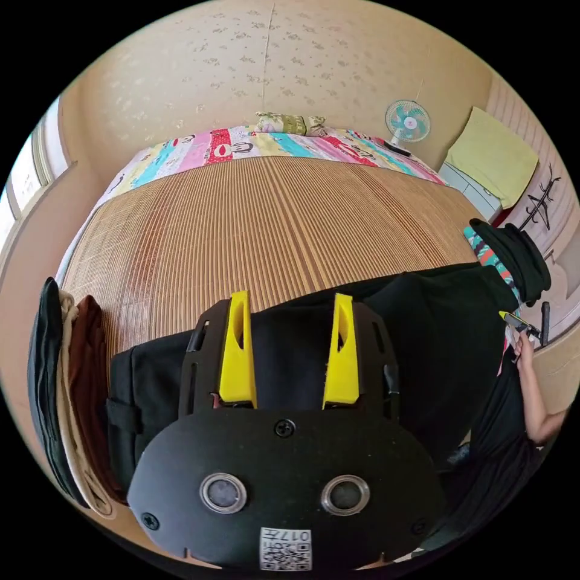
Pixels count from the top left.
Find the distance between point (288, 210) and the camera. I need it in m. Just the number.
0.341
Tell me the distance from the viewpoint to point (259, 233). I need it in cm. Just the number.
30.2
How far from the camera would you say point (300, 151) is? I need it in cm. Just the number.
54.1
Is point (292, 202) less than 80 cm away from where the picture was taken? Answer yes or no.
yes
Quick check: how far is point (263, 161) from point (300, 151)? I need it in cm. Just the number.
19.6
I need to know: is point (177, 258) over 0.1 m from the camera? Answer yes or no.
yes
